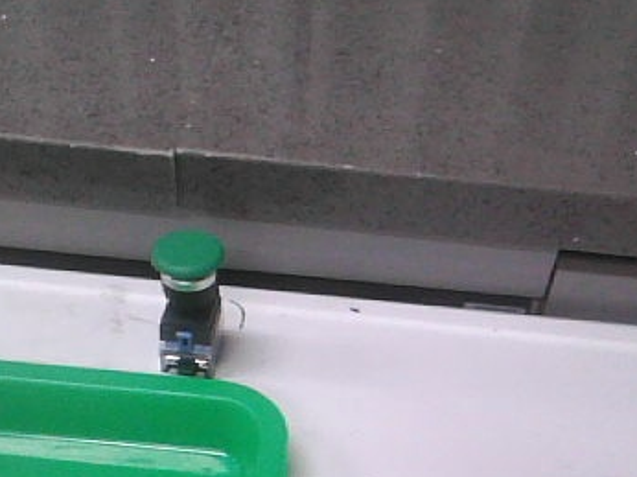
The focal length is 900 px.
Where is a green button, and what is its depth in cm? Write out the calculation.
Position in the image: (188, 256)
Endpoints: (151, 255), (223, 255)
Apparent span = 223 - 151 = 72 px
Physical span ≈ 3.7 cm
Depth = focal length × physical span / apparent span = 900 × 3.7 / 72 = 46.2 cm
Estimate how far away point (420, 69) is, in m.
0.597
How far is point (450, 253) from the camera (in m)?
0.542
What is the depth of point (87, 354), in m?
0.519
